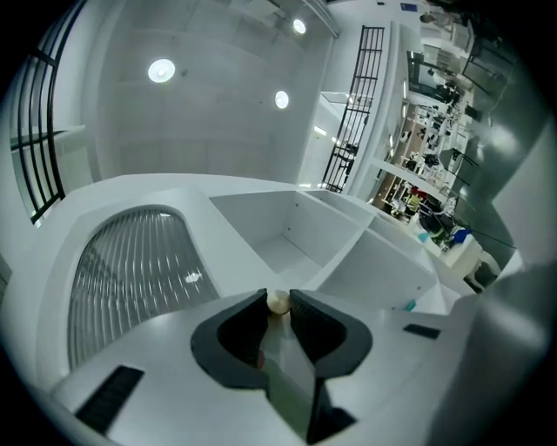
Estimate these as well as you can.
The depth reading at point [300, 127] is 4.42 m.
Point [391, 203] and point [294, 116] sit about 5.87 m from each other.
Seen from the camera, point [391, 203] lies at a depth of 5.17 m.
